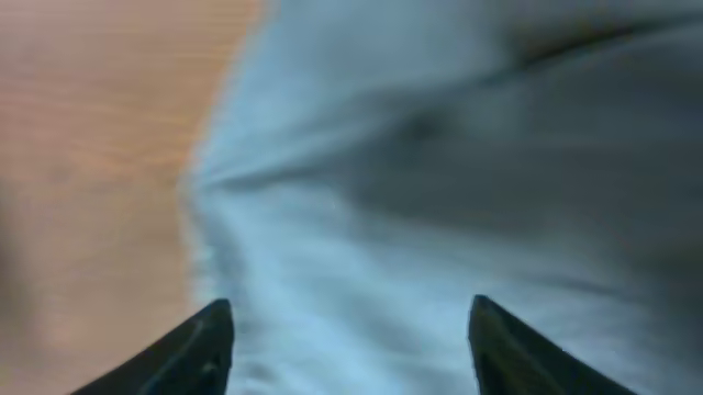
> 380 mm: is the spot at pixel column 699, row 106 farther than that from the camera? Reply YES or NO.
NO
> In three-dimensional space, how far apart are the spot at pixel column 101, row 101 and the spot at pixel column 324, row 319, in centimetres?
21.0 cm
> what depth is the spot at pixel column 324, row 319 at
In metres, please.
0.199 m
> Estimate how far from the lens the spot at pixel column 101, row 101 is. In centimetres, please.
24.1 cm
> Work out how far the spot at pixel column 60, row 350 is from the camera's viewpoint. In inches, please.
8.9 in
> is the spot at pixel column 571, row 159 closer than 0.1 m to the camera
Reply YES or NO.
NO
